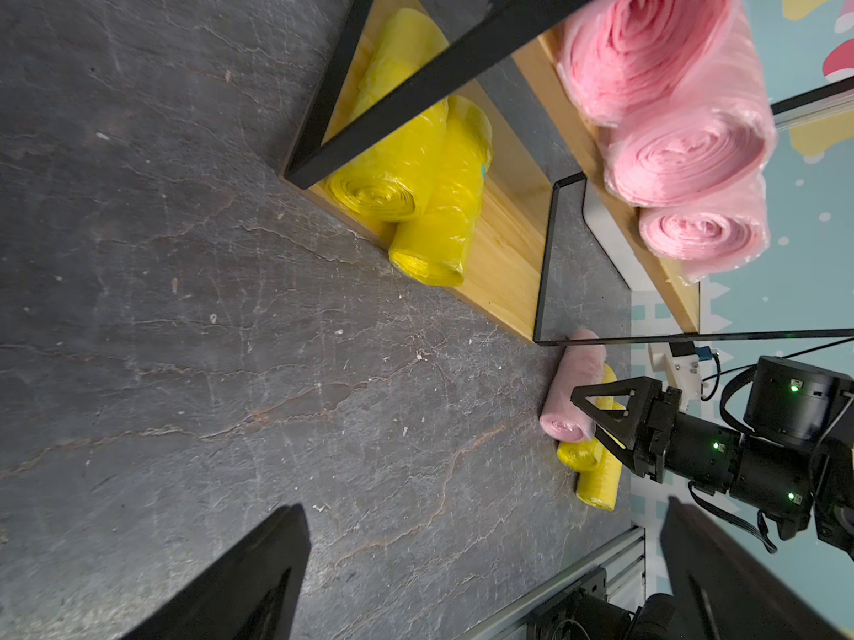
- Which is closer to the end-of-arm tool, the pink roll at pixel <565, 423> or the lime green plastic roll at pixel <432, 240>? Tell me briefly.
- The nearer one: the lime green plastic roll.
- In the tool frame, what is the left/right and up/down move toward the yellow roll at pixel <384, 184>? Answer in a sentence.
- You'd go 2.2 inches to the left and 2.2 inches up.
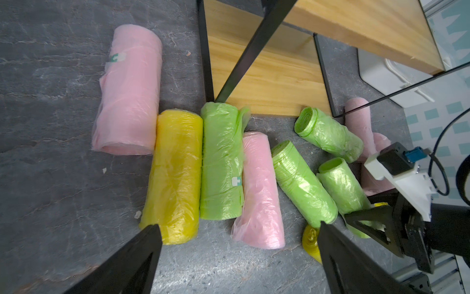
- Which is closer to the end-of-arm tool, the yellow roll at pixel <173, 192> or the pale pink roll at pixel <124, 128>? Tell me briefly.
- The nearer one: the yellow roll.
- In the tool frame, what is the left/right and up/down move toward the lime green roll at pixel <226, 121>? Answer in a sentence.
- You'd go 0.5 inches to the left and 0.7 inches up.
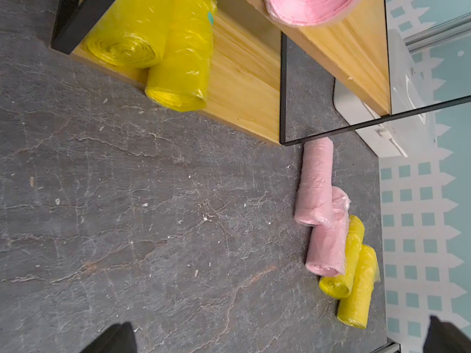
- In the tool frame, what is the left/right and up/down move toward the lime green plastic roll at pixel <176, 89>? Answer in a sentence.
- You'd go 3.5 inches to the left and 1.0 inches up.
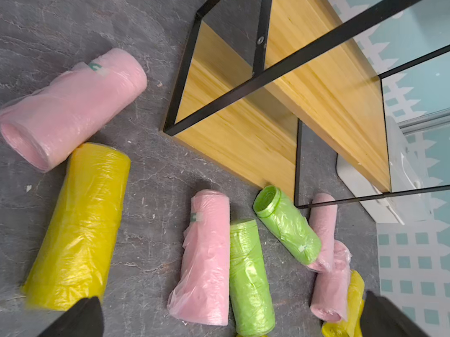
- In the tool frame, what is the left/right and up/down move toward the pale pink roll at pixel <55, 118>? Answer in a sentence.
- You'd go 5.7 inches to the left and 0.4 inches up.
